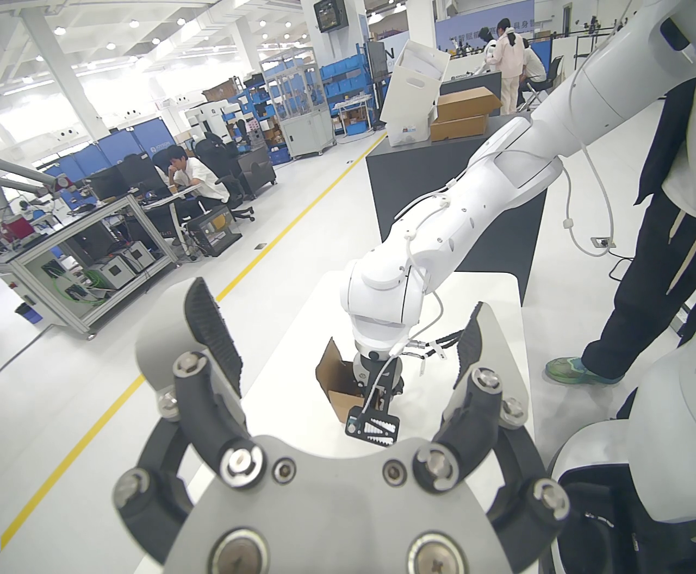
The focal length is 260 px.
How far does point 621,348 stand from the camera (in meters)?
0.797

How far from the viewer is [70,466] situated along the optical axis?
1.363 m

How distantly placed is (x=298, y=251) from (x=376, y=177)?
1459mm

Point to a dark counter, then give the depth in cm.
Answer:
(434,178), 112.9 cm

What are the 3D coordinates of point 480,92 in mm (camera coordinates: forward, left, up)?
(1020, -583, 817)

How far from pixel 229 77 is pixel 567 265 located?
8636mm

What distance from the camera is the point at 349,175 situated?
4.005 m

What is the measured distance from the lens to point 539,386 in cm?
110.0

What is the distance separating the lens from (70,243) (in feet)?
8.372

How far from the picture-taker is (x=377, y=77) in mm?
6369

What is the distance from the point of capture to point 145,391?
65.71 inches

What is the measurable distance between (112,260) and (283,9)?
313.37 inches

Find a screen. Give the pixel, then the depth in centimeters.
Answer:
[329, 13], 557.5 centimeters

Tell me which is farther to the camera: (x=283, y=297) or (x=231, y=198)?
(x=231, y=198)

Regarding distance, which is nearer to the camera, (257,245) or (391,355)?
(391,355)

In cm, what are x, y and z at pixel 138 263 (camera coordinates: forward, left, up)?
(267.9, 213.6, 28.0)

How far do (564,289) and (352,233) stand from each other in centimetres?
172.1

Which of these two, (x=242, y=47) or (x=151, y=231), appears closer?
(x=151, y=231)

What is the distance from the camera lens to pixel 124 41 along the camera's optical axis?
5315mm
